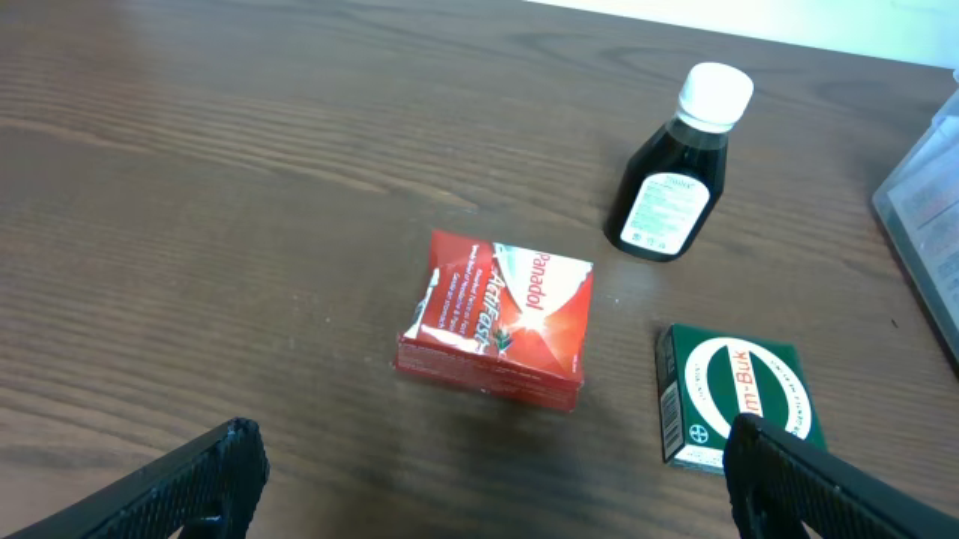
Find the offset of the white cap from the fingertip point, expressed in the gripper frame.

right 4.3 inches; up 1.8 inches; forward 6.6 inches

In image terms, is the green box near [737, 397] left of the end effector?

no

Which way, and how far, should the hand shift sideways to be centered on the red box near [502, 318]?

right 0.4 inches

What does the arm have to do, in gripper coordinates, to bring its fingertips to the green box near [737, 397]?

right 4.5 inches; down 2.8 inches; forward 3.8 inches

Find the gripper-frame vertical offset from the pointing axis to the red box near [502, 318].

down 1.8 inches

